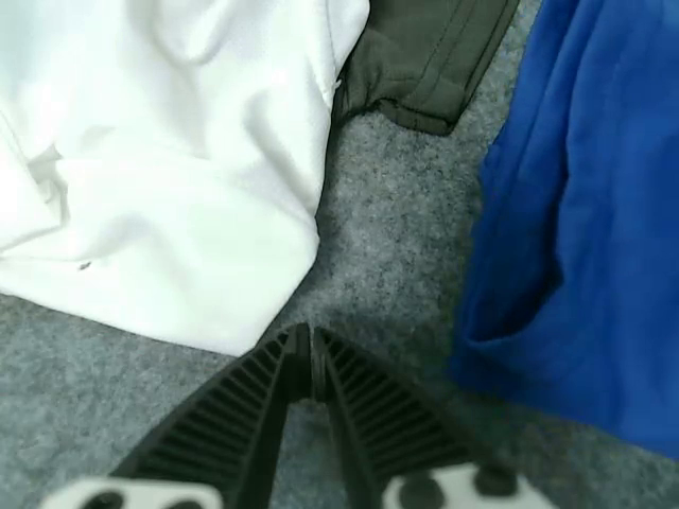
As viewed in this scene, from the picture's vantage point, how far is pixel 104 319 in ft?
0.466

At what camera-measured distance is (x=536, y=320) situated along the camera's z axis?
15.1 cm

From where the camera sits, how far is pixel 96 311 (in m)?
0.141

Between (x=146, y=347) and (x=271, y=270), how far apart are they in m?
0.052

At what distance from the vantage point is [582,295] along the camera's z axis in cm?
15.5

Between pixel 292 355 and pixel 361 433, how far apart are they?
0.107 ft

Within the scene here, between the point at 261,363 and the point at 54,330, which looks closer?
the point at 261,363

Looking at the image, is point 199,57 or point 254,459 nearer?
point 254,459

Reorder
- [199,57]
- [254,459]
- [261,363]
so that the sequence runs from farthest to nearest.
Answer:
1. [199,57]
2. [261,363]
3. [254,459]

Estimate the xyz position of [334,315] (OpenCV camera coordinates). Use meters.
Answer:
(-0.001, 0.020, 0.157)

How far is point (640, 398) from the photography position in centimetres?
15.2

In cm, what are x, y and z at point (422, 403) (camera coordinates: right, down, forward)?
(1.6, 2.8, 9.2)

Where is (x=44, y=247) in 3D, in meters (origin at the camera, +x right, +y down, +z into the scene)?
(-0.084, -0.002, 0.138)

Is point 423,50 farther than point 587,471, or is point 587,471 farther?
point 423,50

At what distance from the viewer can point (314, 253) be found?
13.1cm

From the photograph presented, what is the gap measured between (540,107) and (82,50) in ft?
0.473

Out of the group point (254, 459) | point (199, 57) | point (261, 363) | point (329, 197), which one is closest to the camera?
point (254, 459)

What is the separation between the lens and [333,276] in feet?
0.528

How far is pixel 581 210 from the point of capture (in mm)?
159

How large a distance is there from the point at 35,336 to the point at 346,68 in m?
0.131

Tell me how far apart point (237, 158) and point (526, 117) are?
0.336 feet

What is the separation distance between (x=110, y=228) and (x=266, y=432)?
7.5 centimetres

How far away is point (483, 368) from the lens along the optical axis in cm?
15.3
